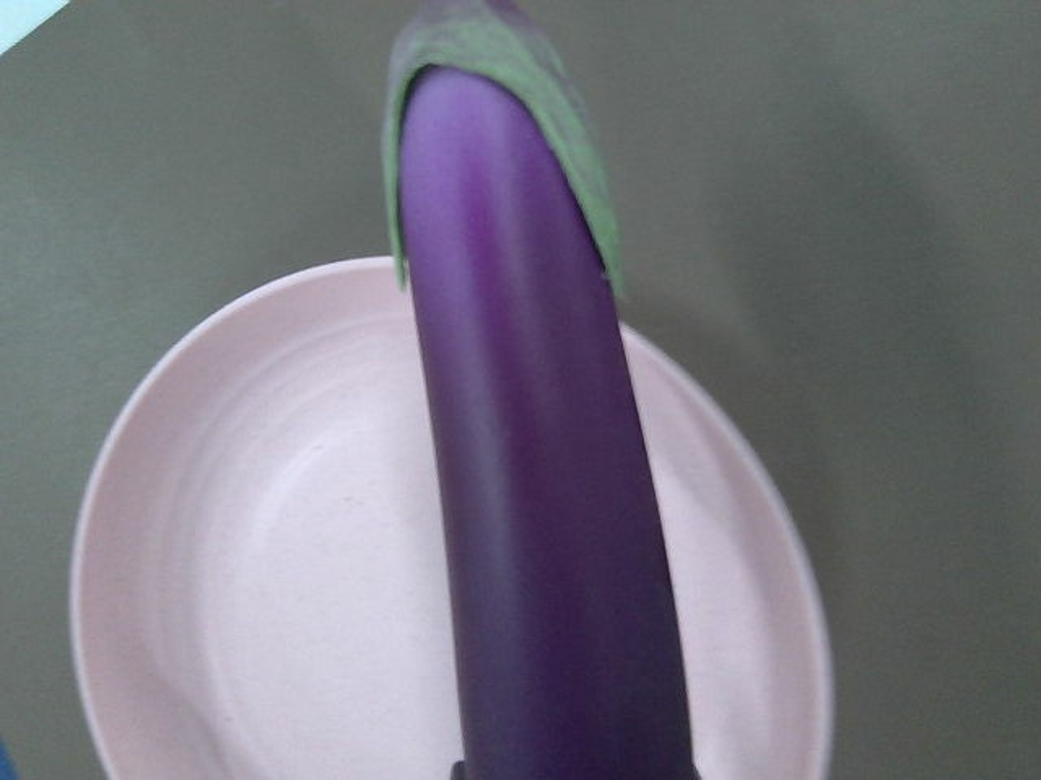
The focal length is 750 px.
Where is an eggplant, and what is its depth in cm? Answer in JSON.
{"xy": [537, 537], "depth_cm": 9.1}
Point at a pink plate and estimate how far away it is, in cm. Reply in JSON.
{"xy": [246, 569], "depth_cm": 23.7}
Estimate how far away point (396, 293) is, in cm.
21.1
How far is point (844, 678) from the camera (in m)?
0.204
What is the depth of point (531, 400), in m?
0.093
